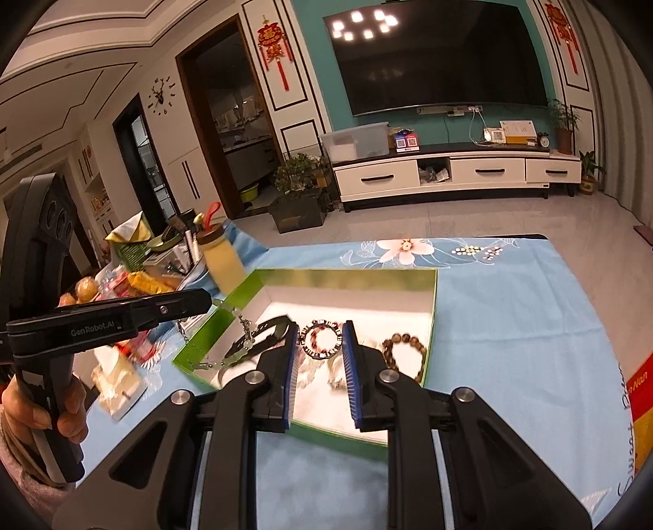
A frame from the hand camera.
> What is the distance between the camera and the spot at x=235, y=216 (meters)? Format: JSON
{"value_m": 2.76}
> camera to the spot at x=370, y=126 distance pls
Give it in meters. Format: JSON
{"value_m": 1.49}
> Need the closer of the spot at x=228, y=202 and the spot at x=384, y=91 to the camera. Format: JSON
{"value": "spot at x=384, y=91"}
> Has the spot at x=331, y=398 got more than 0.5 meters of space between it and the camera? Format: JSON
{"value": false}
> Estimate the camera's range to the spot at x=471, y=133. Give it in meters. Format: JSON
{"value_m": 1.50}
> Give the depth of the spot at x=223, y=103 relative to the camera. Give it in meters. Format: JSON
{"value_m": 3.35}
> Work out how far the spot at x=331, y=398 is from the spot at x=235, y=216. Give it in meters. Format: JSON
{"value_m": 2.80}
